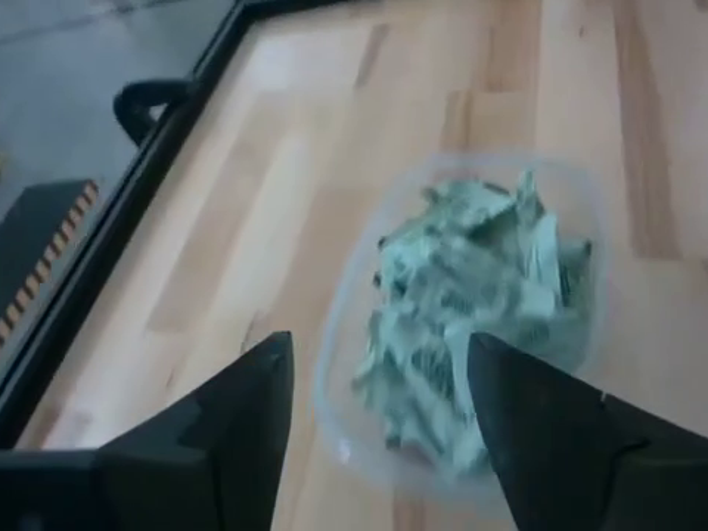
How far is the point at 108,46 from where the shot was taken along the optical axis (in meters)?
2.758

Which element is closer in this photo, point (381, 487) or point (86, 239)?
point (381, 487)

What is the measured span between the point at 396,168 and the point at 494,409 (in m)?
0.227

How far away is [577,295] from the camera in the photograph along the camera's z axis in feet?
0.582

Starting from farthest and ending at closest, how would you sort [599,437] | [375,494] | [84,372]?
[84,372] → [375,494] → [599,437]

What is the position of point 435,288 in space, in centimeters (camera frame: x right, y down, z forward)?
(3.1, 0.9, 18.4)

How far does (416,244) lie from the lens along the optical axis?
19.2 cm

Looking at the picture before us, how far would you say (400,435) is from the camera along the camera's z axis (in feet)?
0.570

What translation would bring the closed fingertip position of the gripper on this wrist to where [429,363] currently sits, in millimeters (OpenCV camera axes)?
(21, 16, 66)

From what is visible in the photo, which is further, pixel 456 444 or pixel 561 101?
pixel 561 101

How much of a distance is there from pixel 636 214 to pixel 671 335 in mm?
64

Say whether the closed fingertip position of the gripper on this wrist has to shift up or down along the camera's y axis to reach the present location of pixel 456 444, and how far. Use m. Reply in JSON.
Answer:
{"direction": "down", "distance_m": 0.040}

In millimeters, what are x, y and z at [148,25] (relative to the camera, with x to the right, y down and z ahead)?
(-1201, -1398, 2739)

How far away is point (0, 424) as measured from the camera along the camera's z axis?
0.871 feet

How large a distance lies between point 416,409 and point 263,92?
31.4 centimetres

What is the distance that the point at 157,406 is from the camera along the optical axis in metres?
0.255

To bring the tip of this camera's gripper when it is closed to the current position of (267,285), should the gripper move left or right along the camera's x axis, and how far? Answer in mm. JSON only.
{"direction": "left", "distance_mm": 57}

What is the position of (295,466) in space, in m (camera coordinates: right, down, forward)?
(-0.027, 0.091, 0.214)

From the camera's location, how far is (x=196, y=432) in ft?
0.201

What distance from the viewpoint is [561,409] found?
0.231ft

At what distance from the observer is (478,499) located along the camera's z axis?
0.186 meters

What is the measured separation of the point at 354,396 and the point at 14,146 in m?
2.897

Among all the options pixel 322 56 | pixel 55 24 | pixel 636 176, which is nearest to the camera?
pixel 636 176

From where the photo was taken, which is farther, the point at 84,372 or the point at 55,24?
the point at 55,24

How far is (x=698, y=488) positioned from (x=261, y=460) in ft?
0.188

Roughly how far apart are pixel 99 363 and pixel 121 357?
0.64 inches

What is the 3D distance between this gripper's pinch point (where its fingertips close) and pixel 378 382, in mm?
77
